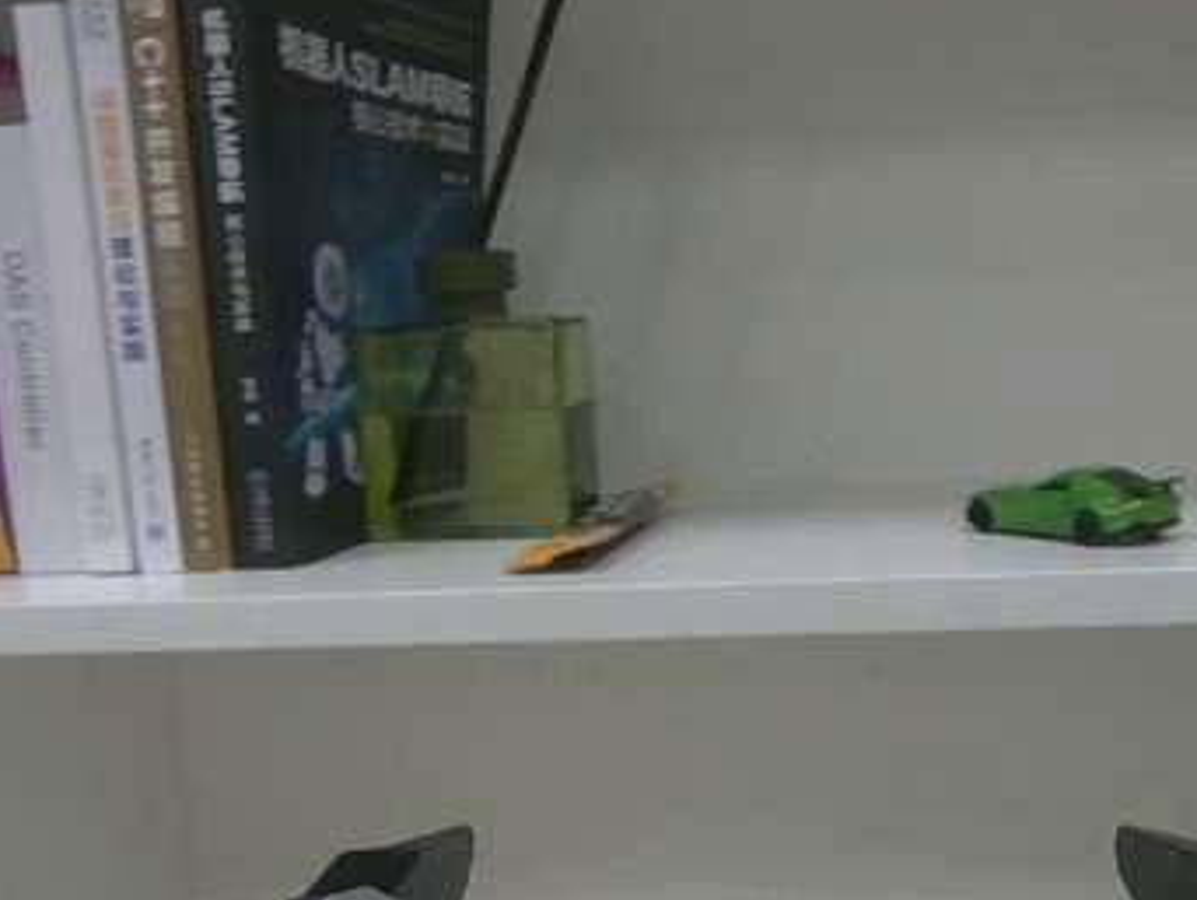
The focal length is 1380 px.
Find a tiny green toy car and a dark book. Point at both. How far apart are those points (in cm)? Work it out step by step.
Tiny green toy car: at (1090, 502), depth ≈ 46.6 cm
Dark book: at (337, 26), depth ≈ 54.3 cm
Gap in the image plane ≈ 33.7 cm
Depth gap = 54.3 − 46.6 = 7.7 cm
Total distance = √(gap in the image plane² + depth gap²) = √(33.7² + 7.7²) = 34.6 cm
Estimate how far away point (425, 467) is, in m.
0.566
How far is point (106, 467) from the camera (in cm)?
51.8
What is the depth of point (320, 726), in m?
0.727
